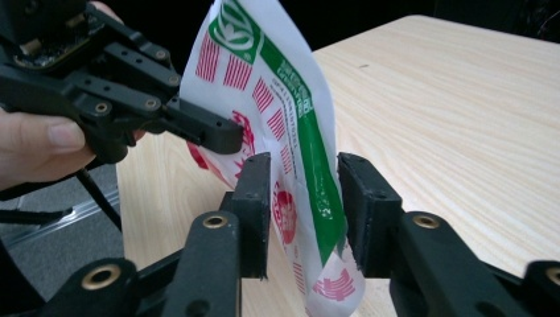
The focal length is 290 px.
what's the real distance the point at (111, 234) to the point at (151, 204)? The estimated distance from the point at (151, 204) to the point at (111, 234) is 0.996 m.
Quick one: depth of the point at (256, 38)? In camera coordinates, the point at (256, 38) has a depth of 0.107 m.
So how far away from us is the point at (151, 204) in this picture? Measured from the camera, the point at (151, 204) is 0.296 m away.
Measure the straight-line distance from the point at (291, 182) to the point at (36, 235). Between the point at (291, 182) and the point at (36, 235), the distance is 1.484 m.
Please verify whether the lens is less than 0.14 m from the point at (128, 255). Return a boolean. False
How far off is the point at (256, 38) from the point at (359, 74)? A straight line from the point at (359, 74) to the point at (256, 38) would be 0.352 m long.
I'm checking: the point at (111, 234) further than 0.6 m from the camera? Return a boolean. True
